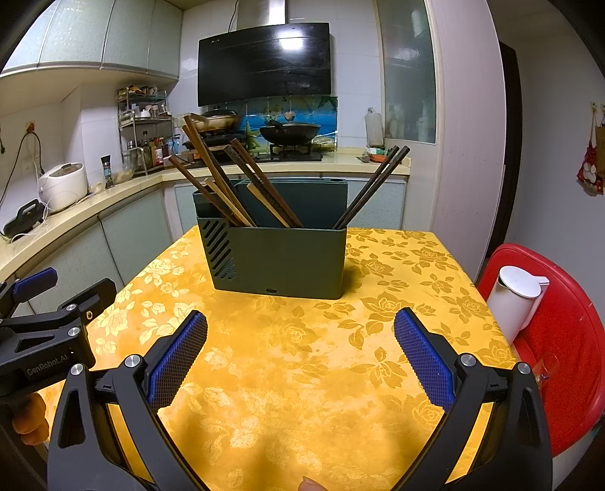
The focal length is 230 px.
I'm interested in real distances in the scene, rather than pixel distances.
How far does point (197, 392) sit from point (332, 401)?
0.144 m

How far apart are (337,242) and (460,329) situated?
0.222 meters

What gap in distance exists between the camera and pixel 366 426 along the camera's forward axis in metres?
0.166

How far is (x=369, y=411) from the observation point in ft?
0.591

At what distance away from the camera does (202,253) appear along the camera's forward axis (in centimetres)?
47.7

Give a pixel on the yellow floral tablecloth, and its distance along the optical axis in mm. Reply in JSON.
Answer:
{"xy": [303, 359], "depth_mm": 246}

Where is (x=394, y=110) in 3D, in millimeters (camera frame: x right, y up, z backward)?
(522, 760, -1046)

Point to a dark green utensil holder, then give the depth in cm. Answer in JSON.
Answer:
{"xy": [280, 261], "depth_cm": 32.0}

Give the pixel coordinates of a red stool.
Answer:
(567, 340)

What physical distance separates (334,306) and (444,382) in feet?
0.906

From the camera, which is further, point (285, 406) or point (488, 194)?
point (488, 194)

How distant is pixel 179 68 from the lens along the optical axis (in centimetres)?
115.2

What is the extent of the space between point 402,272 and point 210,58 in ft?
5.263

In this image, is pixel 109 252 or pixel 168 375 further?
pixel 109 252

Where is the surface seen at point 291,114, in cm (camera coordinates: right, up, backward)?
(-4.8, 70.7, -109.0)

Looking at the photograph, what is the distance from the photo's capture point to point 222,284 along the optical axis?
1.180 ft

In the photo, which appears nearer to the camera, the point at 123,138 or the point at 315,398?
the point at 315,398

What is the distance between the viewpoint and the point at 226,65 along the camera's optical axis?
1.063 m

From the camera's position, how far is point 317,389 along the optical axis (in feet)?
0.687

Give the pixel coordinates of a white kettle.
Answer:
(518, 302)

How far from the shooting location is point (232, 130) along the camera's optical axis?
3.791ft
